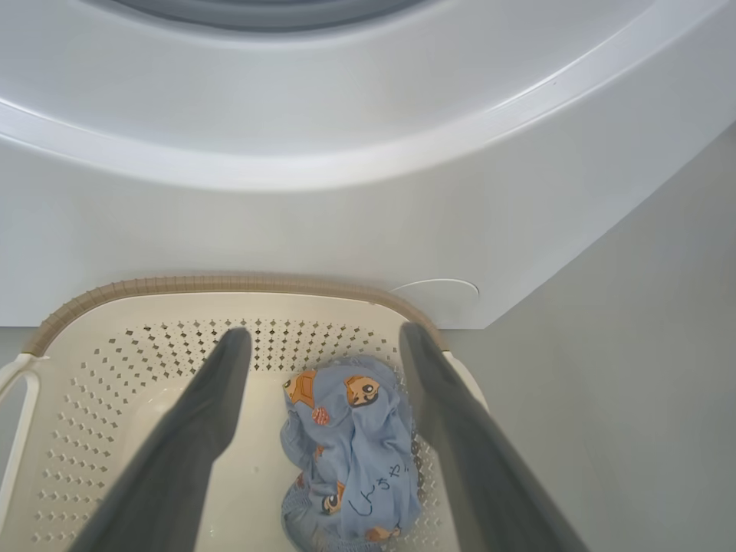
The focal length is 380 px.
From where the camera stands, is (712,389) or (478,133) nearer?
(478,133)

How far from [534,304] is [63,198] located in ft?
1.69

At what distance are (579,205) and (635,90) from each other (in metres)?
0.09

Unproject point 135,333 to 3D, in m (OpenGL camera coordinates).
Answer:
(-0.187, -0.047, -0.283)

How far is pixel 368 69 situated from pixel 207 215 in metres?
0.13

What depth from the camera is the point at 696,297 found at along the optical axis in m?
0.61

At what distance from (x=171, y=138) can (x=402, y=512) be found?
0.27 metres

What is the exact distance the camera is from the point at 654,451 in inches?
17.16

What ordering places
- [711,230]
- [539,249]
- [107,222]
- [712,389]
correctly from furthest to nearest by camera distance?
1. [711,230]
2. [712,389]
3. [539,249]
4. [107,222]

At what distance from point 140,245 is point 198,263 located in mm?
42

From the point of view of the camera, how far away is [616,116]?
0.683 feet

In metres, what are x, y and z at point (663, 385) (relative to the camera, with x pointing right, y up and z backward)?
(0.374, -0.139, -0.492)

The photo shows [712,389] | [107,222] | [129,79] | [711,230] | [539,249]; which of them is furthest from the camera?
[711,230]

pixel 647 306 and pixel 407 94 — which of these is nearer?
pixel 407 94

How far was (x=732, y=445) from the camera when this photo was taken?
468 mm

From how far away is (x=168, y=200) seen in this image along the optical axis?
0.694 ft

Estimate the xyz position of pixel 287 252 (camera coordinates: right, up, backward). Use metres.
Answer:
(-0.060, 0.017, -0.275)

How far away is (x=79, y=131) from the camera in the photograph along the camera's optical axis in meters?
0.18

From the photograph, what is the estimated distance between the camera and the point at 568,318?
1.690ft

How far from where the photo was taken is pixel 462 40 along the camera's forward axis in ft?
0.59

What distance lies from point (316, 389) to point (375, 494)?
95 millimetres

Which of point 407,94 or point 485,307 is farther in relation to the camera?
point 485,307

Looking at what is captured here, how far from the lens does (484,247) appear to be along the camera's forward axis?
30.5cm
